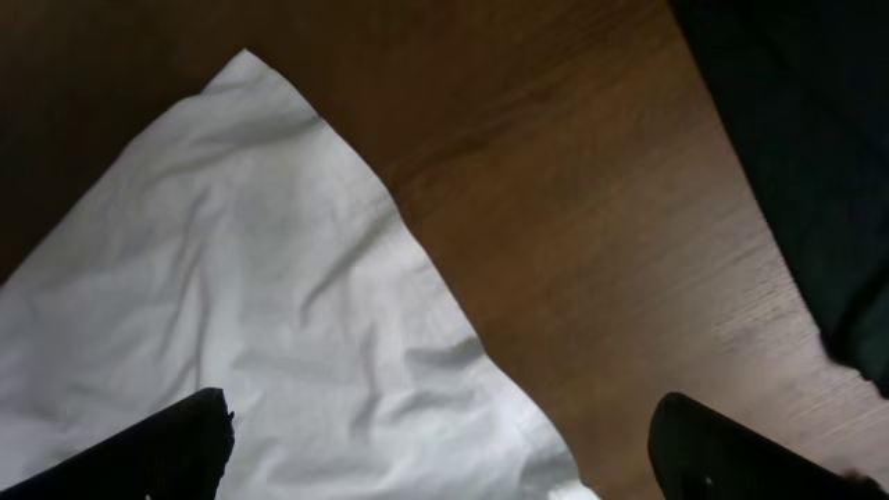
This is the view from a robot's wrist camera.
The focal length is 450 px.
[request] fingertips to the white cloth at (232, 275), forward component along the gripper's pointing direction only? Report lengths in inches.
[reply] 8.7 in ahead.
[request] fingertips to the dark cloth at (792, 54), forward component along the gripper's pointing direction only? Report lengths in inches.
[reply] 8.1 in ahead.
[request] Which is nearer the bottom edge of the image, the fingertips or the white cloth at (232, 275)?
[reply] The fingertips are closer to the bottom edge than the white cloth at (232, 275).
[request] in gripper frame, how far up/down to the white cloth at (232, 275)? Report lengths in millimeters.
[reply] It's 85 mm down.
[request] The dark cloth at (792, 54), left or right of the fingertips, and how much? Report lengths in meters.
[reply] Should be 0.198 m right.
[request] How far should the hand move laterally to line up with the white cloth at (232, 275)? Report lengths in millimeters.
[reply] Something like 155 mm left.
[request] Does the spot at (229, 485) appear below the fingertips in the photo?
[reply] Yes.
